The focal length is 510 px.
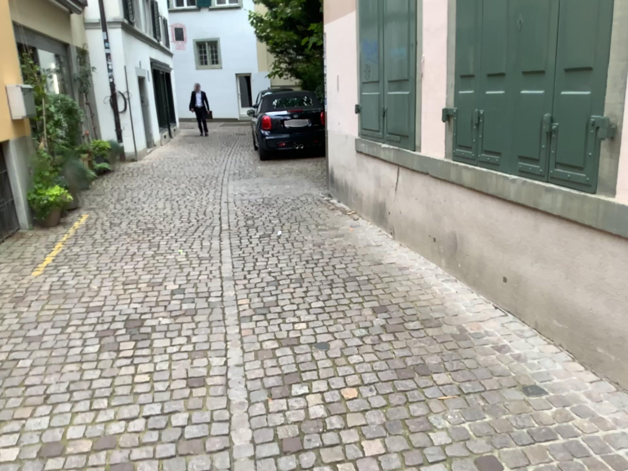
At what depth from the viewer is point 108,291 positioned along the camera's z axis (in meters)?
3.89

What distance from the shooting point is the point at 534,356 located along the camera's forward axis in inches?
108

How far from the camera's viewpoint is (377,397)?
247 cm

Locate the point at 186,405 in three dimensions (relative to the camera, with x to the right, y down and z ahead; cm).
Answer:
(-59, 81, 248)

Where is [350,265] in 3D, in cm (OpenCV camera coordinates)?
(35, 24, 429)

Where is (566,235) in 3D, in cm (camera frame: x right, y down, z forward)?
(133, 0, 264)

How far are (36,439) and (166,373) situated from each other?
2.23 ft

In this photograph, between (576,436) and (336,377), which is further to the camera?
(336,377)

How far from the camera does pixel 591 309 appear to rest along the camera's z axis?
252 centimetres

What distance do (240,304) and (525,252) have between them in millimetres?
1892

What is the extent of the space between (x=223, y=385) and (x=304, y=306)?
1.02 metres

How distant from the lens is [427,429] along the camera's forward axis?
2221 mm

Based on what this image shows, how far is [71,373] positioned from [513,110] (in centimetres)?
287

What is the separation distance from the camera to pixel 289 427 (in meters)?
2.30

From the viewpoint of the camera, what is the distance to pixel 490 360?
272 centimetres

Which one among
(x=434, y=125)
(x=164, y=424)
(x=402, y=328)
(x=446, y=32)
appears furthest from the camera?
(x=434, y=125)

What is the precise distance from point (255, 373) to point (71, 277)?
2.28 metres

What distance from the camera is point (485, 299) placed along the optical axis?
11.3ft

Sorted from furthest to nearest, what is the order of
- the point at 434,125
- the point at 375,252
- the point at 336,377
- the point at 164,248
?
1. the point at 164,248
2. the point at 375,252
3. the point at 434,125
4. the point at 336,377

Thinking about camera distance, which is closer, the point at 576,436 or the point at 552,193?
the point at 576,436

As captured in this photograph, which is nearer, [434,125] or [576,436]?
[576,436]

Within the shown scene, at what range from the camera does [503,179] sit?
3.13 metres

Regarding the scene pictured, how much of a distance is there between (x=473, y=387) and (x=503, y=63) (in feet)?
6.05
